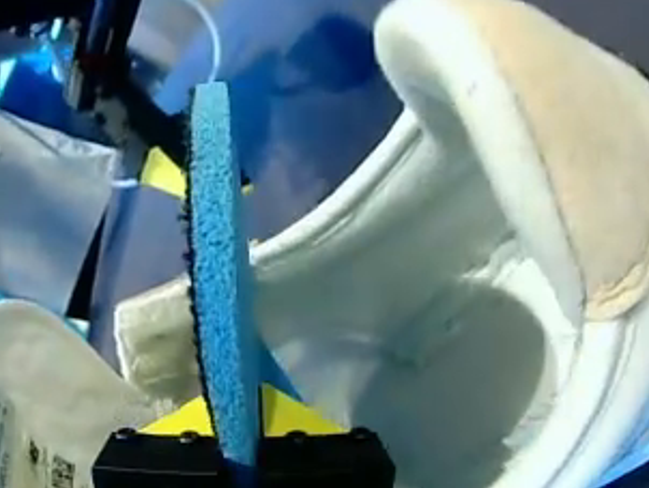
The spot at (271, 209) has a depth from the camera of 315 mm.
In camera coordinates, the spot at (213, 67) has a depth of 564 mm.
The image puts the spot at (166, 22) at a depth of 1757 mm.
Along the camera's viewing axis, the spot at (31, 228) is 701 mm out.
The spot at (71, 89) is at a depth of 163 mm.
The spot at (336, 164) has a depth from the camera of 274 mm.
